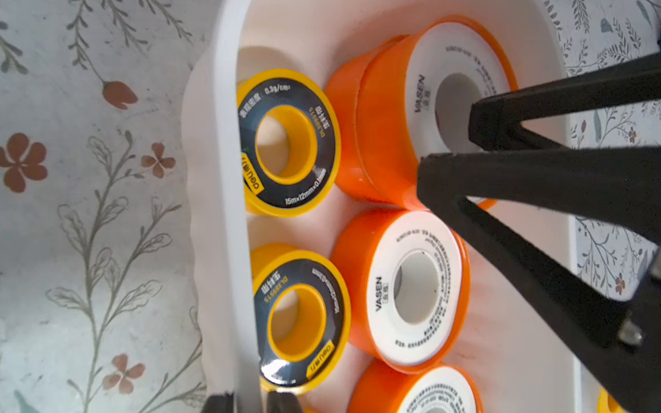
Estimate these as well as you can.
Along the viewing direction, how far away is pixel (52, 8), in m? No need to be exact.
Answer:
Approx. 0.11 metres.
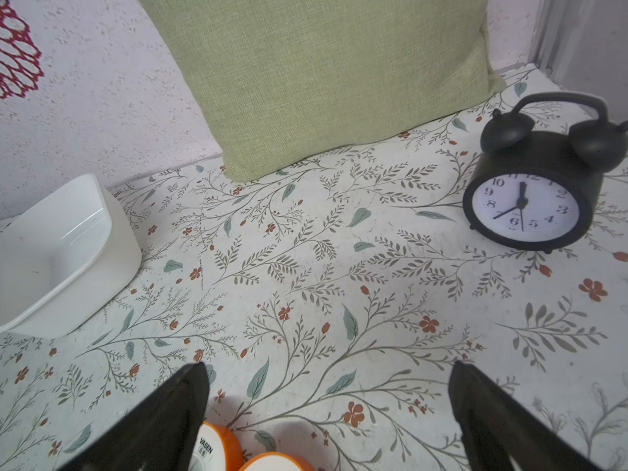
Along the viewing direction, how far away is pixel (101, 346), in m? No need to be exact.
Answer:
Approx. 0.33 metres.
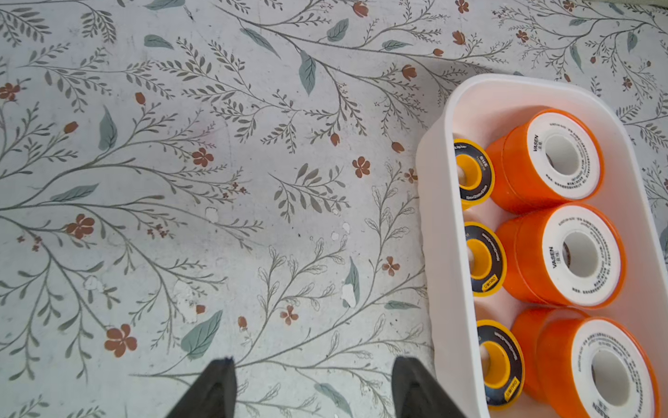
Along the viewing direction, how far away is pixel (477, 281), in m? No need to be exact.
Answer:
Approx. 0.25 metres.
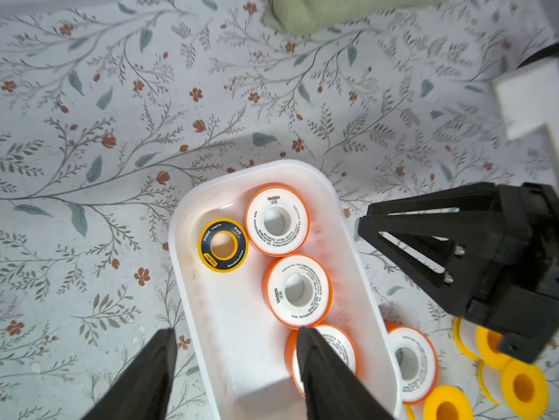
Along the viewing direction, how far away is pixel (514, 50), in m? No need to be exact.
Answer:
Approx. 0.42 metres.
